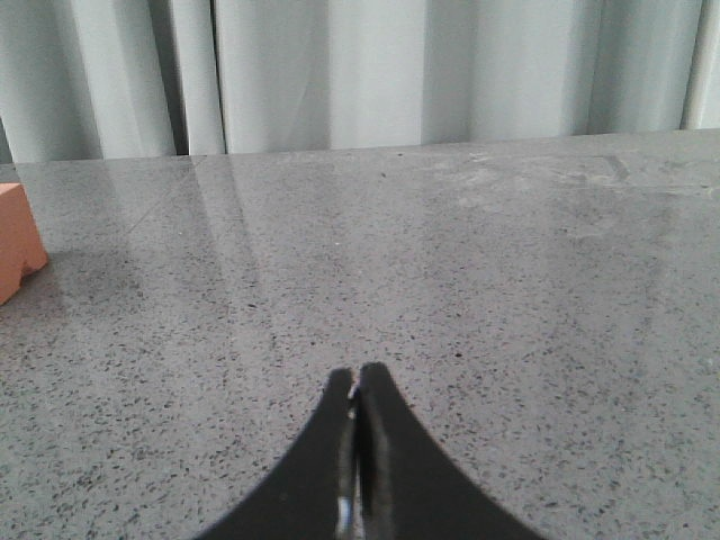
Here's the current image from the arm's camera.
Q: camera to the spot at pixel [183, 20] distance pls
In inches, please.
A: 23.1 inches
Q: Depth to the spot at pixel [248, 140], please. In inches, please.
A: 25.5 inches
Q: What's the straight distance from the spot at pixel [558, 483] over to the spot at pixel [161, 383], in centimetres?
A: 17.9 centimetres
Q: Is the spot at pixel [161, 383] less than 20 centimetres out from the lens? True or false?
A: false
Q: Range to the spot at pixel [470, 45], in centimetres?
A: 61.9 centimetres
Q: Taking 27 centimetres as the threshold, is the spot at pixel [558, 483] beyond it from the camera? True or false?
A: false
